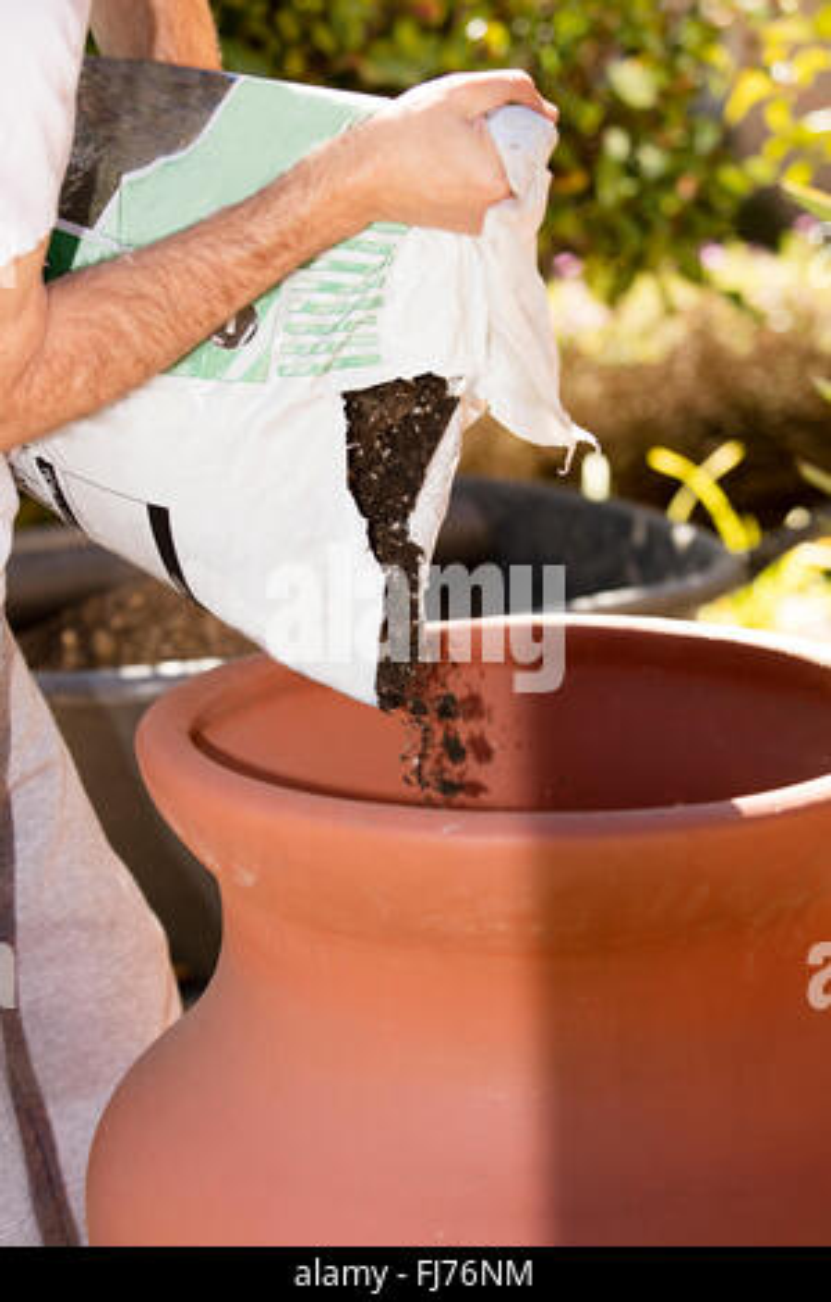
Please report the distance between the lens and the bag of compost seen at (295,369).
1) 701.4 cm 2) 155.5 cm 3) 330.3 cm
2

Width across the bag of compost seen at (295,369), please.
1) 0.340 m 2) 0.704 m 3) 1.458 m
1

